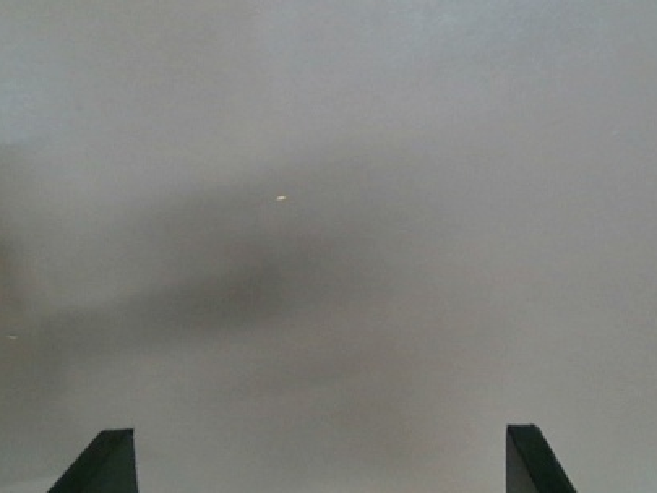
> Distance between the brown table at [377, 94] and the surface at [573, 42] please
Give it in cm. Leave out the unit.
18.0
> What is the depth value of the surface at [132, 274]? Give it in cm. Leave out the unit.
63.2
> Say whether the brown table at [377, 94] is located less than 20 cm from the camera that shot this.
no
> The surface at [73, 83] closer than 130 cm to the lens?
yes
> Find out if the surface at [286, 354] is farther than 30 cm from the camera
yes
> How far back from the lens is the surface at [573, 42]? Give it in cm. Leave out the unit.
53.5
